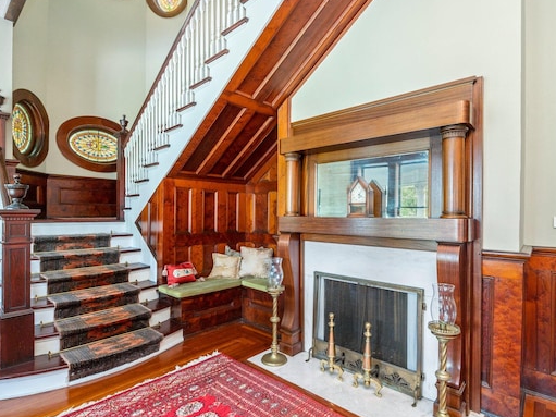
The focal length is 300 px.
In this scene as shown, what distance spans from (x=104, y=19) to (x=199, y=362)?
5.99 m

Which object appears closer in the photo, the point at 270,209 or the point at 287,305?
the point at 287,305

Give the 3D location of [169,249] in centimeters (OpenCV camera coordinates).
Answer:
(-122, 47, 346)

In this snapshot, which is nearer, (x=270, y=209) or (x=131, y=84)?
(x=270, y=209)

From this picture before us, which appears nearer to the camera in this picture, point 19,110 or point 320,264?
point 320,264

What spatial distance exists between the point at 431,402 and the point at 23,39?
6.17 meters

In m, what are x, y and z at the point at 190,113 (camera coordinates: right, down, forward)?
(-0.85, -0.93, 3.05)

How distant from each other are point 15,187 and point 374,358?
10.2 ft

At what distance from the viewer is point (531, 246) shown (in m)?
2.12

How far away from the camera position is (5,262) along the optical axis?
7.65 feet

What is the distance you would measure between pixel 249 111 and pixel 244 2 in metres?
0.86

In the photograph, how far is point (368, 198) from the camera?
2.39 meters

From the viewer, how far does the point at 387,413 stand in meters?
1.91

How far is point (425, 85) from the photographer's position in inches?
83.2

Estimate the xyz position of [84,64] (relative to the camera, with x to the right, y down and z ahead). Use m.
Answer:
(-3.23, -2.40, 5.29)

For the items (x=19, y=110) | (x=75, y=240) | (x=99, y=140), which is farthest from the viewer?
(x=99, y=140)

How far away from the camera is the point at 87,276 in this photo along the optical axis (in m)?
3.11

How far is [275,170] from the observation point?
3839 mm

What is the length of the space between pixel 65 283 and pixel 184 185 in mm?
1506

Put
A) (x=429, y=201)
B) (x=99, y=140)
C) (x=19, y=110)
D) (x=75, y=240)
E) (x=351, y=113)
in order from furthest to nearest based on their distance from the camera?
(x=99, y=140) > (x=19, y=110) > (x=75, y=240) > (x=351, y=113) > (x=429, y=201)

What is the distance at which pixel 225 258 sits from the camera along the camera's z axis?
3.77 m

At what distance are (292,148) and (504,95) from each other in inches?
61.2

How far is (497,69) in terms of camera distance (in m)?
1.86
